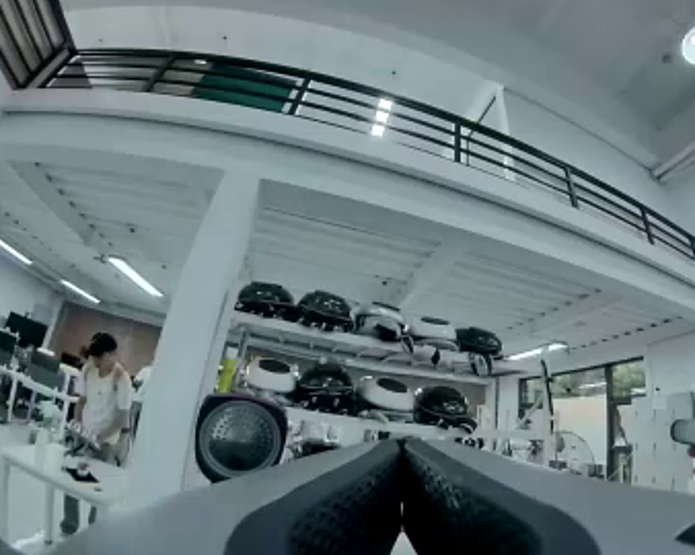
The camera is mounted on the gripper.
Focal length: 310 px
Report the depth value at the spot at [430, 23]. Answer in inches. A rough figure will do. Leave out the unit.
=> 117
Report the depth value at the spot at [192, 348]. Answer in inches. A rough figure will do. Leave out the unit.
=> 56
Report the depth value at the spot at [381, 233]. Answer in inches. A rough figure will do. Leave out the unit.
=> 103
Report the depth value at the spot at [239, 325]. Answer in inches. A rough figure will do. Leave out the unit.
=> 74
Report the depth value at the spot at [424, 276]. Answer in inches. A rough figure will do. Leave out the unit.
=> 117
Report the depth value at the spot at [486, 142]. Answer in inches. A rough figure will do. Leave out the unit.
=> 101
